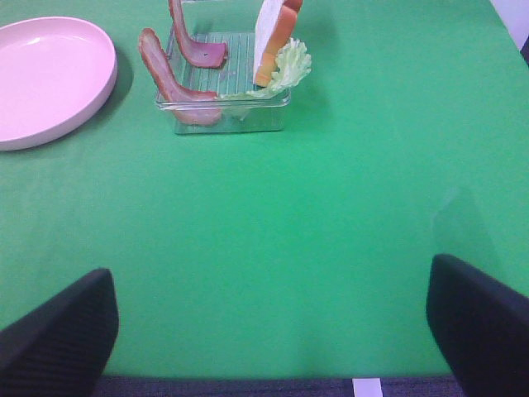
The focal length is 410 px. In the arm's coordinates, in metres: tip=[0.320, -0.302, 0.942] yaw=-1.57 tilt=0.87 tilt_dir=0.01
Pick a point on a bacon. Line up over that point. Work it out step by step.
Bacon: at (166, 78)
Going straight down, the gripper lands at: (260, 365)
Gap right in the image ≈ -0.094 m
Gap up in the image ≈ 0.265 m
Image right, in the arm's axes = (cos(yaw), sin(yaw)) = (cos(-1.57), sin(-1.57)) = (0.001, -1.000)
Image up, in the arm's axes = (-sin(yaw), cos(yaw)) = (1.000, 0.001)
Move = gap right × image right + gap up × image up = -0.094 × (0.001, -1.000) + 0.265 × (1.000, 0.001) = (0.265, 0.094) m
Goal = tip + move = (0.320, -0.302) + (0.265, 0.094) = (0.585, -0.208) m
Length of the move = √(0.265² + 0.094²) = 0.281 m
Lined up to begin with (within 0.02 m)? 0.281 ≥ 0.02, so no
